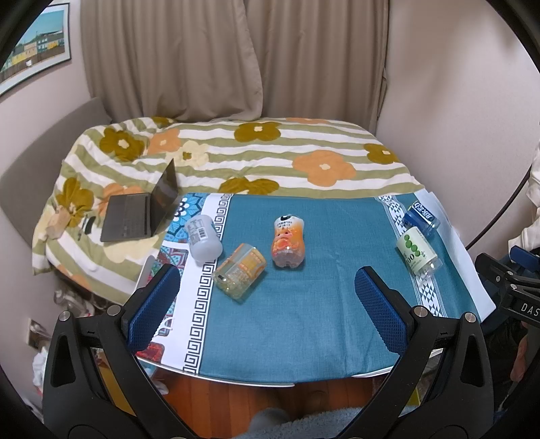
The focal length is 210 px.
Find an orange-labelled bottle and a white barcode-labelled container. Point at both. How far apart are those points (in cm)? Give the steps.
Orange-labelled bottle: at (289, 243), depth ≈ 34.4 cm
White barcode-labelled container: at (203, 238), depth ≈ 34.7 cm
Offset in the image plane ≈ 14.7 cm
Depth offset = 34.7 - 34.4 = 0.3 cm
Total distance = √(offset in the image plane² + depth offset²) = √(14.7² + 0.3²) = 14.7 cm
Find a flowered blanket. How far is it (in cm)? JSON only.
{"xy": [304, 149], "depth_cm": 101.6}
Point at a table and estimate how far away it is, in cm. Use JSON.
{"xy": [304, 338], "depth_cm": 27.9}
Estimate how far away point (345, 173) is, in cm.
89.2
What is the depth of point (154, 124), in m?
1.245
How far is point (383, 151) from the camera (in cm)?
103.0
